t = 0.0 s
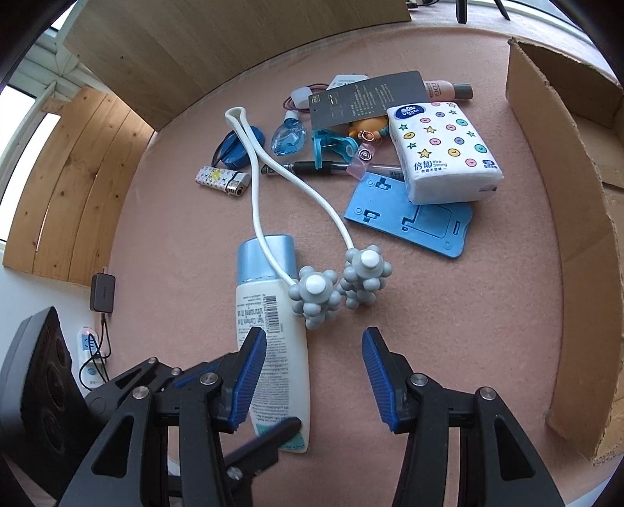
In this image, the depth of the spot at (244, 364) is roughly 4 inches.
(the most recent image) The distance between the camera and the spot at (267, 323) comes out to 5 inches.
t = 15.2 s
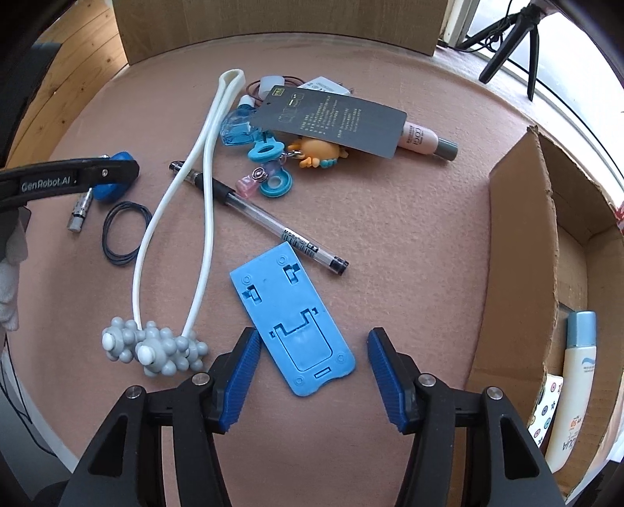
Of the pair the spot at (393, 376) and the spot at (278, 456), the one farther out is the spot at (278, 456).
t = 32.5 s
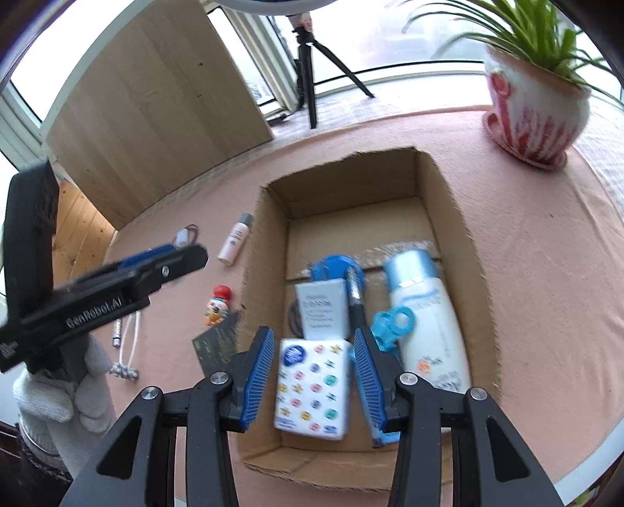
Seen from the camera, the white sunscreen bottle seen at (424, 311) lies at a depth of 6 inches.
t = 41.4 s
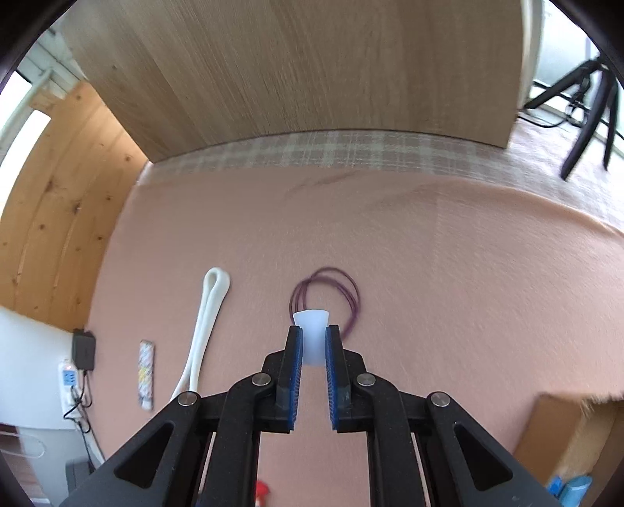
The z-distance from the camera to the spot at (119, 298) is 11 inches.
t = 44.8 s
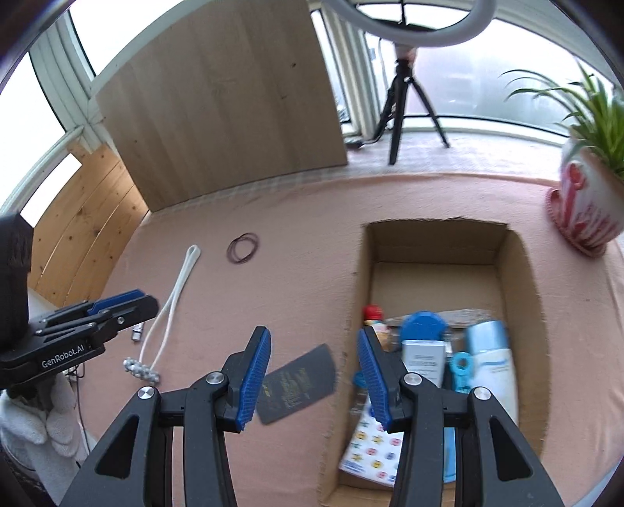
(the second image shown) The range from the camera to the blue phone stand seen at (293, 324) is 5 inches.
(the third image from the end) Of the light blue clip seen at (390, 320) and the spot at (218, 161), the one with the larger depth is the spot at (218, 161).
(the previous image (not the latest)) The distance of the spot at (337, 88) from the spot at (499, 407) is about 12 inches.
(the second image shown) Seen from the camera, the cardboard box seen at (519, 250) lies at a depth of 4 inches.
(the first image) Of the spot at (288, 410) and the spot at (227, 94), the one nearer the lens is the spot at (288, 410).
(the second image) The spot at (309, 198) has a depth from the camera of 6 inches.
